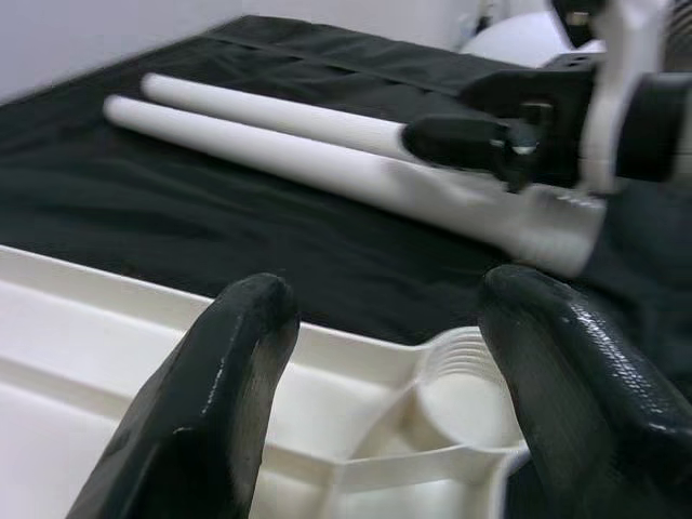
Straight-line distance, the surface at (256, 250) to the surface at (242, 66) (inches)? approx 11.9 in
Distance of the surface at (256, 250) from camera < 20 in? Yes.
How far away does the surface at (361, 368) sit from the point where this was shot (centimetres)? That's 21.7 cm.
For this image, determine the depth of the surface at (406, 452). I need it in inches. I'd say 7.8 in.
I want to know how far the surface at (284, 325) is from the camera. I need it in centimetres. The surface at (284, 325) sits about 8.9 cm away.
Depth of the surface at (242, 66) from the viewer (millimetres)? Maybe 495 mm.
